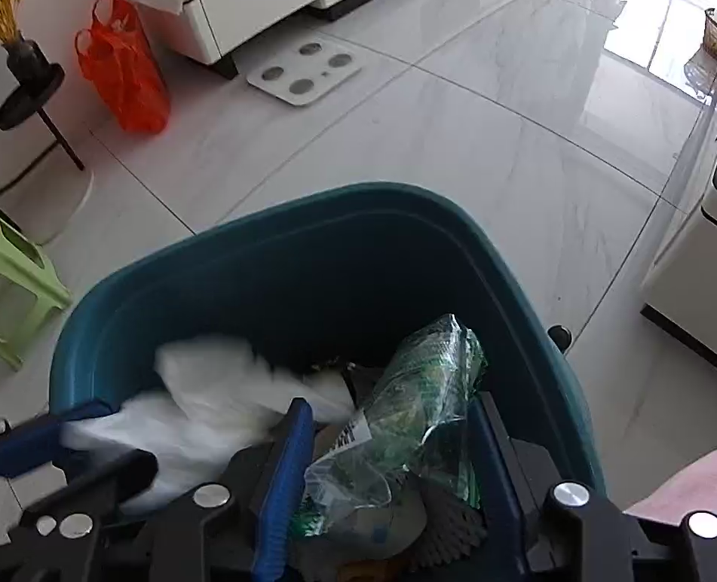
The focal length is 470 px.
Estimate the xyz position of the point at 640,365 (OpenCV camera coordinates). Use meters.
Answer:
(0.557, 0.148, 0.789)

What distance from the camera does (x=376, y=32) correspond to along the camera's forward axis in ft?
4.67

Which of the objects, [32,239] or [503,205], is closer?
[503,205]

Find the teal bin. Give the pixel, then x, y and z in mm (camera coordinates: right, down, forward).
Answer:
(264, 257), at (-45, -16, 216)

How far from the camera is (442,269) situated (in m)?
0.21

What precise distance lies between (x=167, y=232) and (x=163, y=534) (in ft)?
3.78

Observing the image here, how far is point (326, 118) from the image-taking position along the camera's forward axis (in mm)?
1220

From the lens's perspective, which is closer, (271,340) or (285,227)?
(285,227)

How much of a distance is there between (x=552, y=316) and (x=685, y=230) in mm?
339

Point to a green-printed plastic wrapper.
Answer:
(423,406)

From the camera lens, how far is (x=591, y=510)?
0.07 m

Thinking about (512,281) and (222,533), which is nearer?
(222,533)

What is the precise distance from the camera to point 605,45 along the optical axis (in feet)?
4.33

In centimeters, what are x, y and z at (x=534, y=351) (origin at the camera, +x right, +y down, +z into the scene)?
(6.9, 2.4, 17.2)

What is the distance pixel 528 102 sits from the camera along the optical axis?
3.892ft

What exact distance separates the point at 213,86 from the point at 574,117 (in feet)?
3.71

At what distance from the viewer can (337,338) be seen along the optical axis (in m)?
0.28

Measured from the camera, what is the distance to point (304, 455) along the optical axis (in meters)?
0.10

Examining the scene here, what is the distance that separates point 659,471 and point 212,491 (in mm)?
891
